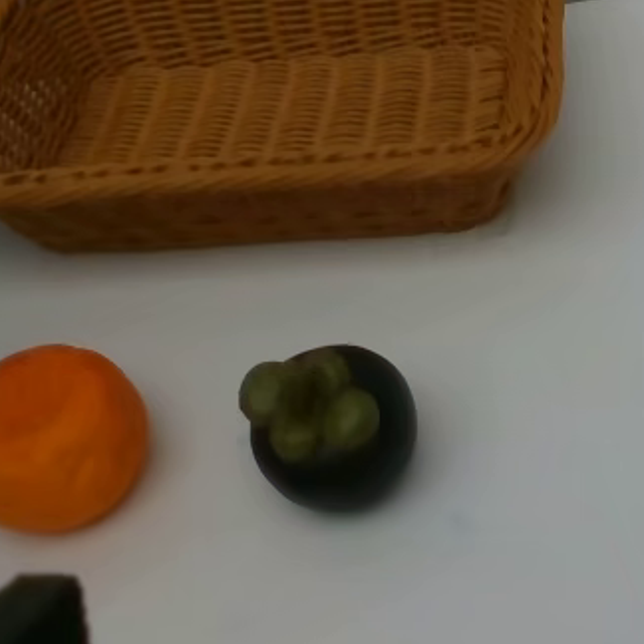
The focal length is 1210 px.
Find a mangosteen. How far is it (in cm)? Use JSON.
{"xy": [330, 414], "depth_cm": 42.2}
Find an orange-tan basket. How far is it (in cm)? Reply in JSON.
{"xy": [358, 84], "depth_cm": 65.5}
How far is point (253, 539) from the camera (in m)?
0.454
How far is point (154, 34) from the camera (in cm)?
67.7
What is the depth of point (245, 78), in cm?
67.2
